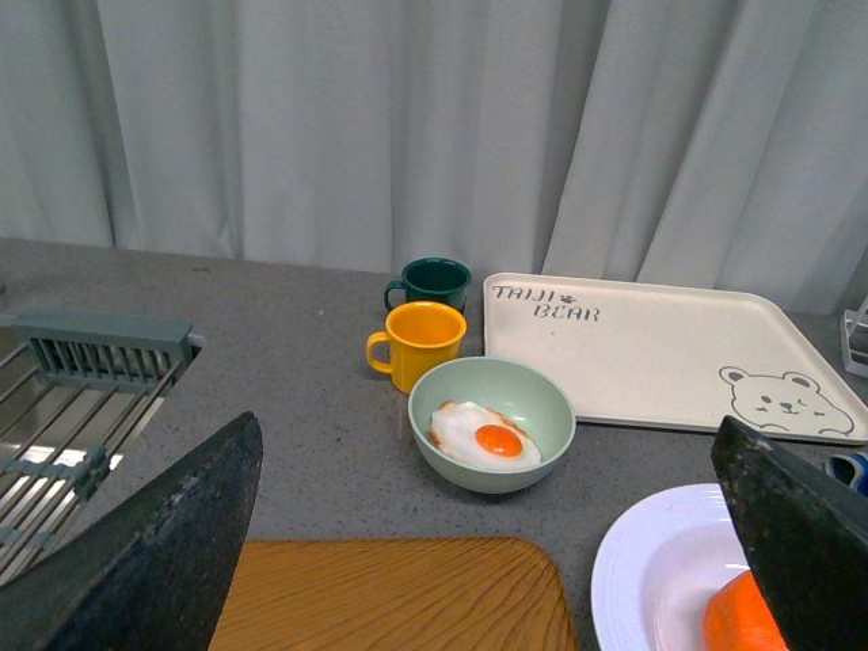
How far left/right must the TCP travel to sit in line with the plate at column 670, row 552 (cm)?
Approximately 15.6 centimetres to the right.

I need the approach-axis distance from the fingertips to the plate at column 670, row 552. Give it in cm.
I'd say 16.9 centimetres.

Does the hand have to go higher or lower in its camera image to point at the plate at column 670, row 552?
Nudge it down.

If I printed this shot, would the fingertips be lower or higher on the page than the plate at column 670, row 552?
The fingertips are higher in the shot.

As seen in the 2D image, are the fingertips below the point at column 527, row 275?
Yes.

